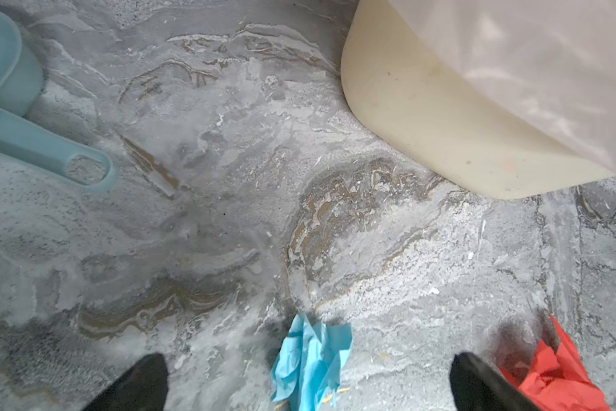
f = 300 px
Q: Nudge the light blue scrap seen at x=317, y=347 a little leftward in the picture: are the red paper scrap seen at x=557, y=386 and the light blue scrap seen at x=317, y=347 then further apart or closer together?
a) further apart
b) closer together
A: a)
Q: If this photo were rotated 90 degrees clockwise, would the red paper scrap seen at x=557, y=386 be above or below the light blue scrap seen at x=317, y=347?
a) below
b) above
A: a)
